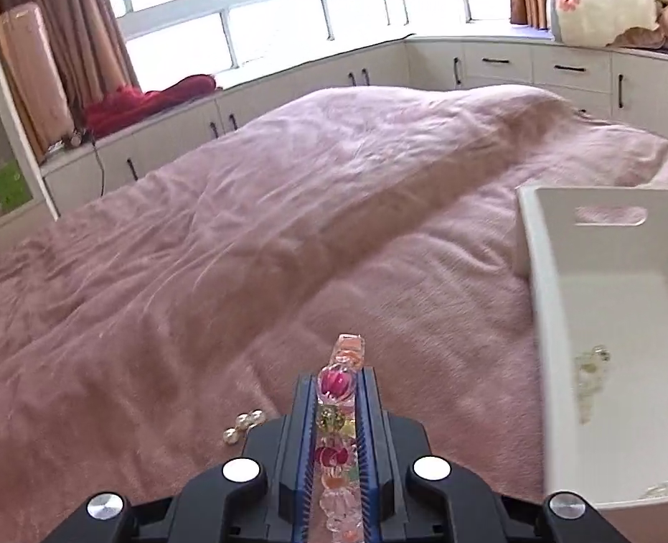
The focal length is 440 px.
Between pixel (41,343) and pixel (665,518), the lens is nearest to pixel (665,518).
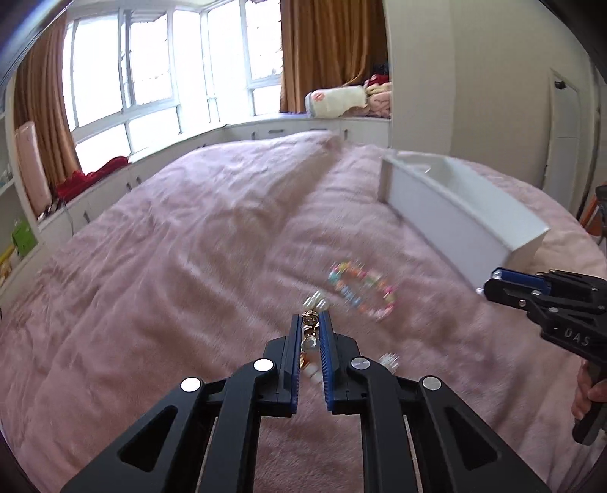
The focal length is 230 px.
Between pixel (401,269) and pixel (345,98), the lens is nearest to pixel (401,269).
